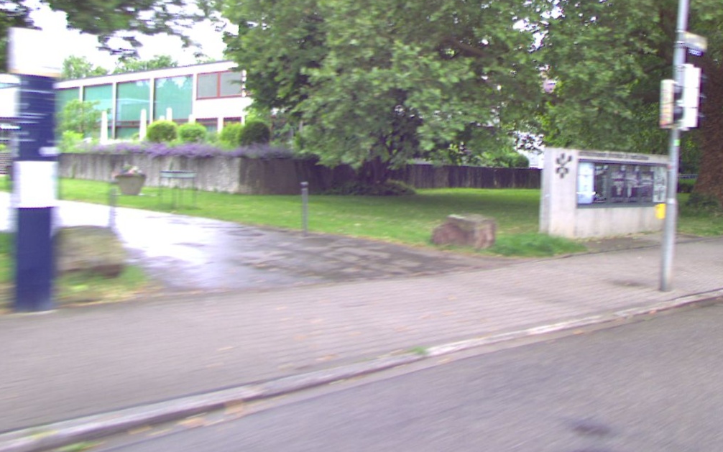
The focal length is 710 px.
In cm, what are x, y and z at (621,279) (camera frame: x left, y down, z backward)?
(-378, 75, -1056)

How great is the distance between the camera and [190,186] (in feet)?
95.4

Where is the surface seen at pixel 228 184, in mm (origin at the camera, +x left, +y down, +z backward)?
(5203, -1570, -27655)

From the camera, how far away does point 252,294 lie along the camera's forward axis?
8.02 meters

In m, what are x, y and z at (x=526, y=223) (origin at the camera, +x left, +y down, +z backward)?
(-3.90, -0.05, -17.02)

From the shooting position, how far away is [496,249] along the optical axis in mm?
12958

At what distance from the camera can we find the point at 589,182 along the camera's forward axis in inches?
596

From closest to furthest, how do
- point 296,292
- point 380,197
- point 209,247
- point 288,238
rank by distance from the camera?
point 296,292 → point 209,247 → point 288,238 → point 380,197

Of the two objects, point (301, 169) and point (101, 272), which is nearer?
point (101, 272)

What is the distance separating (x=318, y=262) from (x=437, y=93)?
753 centimetres

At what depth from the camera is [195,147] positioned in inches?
1143

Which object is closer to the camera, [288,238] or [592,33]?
[288,238]

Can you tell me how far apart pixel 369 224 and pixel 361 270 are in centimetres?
605

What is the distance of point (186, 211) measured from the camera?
1827 centimetres

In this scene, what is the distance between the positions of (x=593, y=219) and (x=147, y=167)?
21727mm

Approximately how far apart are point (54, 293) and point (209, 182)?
21.8 metres

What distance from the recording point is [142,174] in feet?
103

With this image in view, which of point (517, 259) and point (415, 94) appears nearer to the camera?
point (517, 259)

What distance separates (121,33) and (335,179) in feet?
58.6

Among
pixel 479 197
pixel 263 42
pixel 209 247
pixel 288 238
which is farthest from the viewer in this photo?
pixel 479 197

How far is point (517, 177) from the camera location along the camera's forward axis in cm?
4398

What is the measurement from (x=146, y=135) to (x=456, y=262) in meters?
25.1

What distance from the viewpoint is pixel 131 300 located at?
7.28 meters
